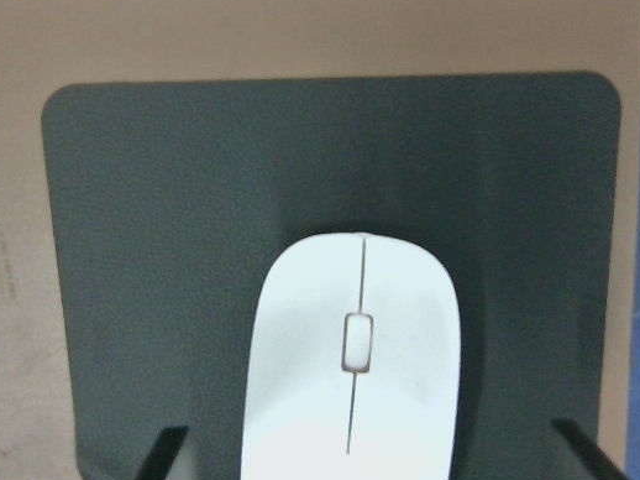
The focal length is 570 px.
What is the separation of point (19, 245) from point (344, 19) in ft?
0.382

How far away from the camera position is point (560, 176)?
0.165m

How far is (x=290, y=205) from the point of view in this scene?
0.169m

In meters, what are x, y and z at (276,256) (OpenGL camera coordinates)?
(-0.013, -0.005, -0.172)

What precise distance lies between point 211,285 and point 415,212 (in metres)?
0.065

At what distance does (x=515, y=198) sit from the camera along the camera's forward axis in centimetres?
16.6

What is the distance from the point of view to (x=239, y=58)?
16.1 cm

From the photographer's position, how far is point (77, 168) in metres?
0.168

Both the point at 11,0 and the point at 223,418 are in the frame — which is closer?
the point at 11,0

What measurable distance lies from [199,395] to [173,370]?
0.011m

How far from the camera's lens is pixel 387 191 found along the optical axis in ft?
0.547

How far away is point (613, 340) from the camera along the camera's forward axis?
174mm

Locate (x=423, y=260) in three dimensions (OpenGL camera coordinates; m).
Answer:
(0.028, -0.006, -0.157)

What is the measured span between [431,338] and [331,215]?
4.5 cm

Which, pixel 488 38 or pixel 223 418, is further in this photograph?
pixel 223 418

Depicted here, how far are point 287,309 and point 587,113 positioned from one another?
0.330 feet

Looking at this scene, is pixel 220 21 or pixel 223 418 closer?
pixel 220 21

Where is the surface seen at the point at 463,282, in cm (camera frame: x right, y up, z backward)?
(4.3, -1.3, -17.2)

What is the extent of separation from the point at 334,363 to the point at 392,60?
0.085 m

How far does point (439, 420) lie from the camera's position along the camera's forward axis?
0.522ft

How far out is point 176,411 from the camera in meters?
0.182
